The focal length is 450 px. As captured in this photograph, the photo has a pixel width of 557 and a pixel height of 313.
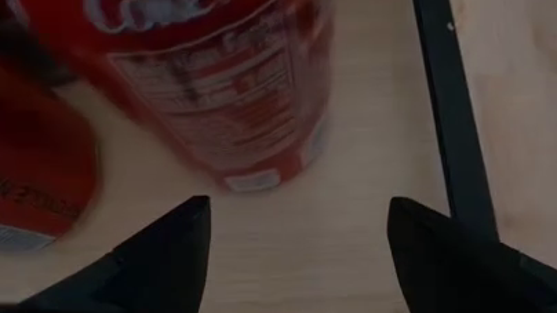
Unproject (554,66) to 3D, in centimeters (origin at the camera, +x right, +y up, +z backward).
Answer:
(20.2, 6.6, -32.9)

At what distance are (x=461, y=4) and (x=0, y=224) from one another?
1.136ft

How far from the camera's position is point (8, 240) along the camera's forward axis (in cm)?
14.3

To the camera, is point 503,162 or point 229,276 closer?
point 229,276

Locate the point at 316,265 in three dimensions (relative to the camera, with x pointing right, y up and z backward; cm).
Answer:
(1.3, -3.9, -16.3)

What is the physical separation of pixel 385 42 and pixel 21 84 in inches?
5.43

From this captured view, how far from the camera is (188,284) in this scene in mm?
85

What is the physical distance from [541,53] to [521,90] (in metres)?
0.035

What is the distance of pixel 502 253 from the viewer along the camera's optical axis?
77 mm

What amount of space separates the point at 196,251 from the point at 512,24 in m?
0.340

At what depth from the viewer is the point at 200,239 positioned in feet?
0.305

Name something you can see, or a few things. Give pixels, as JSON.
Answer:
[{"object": "Coke can", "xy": [190, 42]}]

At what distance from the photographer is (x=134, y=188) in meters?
0.179

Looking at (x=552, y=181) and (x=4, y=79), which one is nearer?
(x=4, y=79)

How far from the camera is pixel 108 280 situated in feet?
0.209

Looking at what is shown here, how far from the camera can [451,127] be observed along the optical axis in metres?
0.137

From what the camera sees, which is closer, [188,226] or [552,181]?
[188,226]

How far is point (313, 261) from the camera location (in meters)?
0.164
